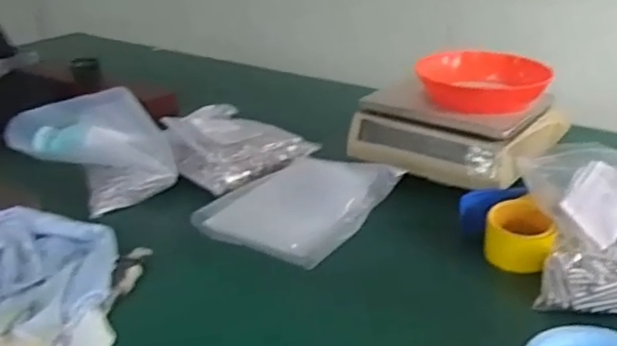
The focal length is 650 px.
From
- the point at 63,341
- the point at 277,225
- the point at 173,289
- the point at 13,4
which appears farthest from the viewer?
the point at 13,4

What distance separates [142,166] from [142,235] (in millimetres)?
101

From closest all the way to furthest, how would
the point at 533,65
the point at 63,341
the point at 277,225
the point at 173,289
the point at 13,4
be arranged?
the point at 63,341 → the point at 173,289 → the point at 277,225 → the point at 533,65 → the point at 13,4

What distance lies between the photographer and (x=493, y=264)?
0.77 meters

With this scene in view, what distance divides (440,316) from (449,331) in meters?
0.02

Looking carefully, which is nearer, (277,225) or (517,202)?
(517,202)

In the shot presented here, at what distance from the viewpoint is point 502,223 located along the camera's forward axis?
2.519ft

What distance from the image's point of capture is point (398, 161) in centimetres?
98.8

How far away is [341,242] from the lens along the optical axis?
0.81 m

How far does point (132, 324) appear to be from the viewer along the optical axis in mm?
687

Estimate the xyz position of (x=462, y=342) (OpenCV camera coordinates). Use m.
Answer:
(0.158, 0.175, 0.663)

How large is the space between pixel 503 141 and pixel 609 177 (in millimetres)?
155

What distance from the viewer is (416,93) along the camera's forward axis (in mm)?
963

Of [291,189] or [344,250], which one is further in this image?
[291,189]

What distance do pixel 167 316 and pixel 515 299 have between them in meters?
0.37

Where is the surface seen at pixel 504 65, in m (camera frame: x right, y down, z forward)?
(0.322, -0.177, 1.039)

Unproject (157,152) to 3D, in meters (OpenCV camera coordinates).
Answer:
(-0.206, -0.029, 0.929)

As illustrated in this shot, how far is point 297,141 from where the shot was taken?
1040 mm

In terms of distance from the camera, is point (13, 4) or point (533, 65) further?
point (13, 4)

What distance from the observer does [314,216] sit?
89.8 centimetres

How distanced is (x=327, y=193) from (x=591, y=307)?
0.38 meters

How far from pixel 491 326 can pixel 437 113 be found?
353 mm

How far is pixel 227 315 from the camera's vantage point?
685 millimetres
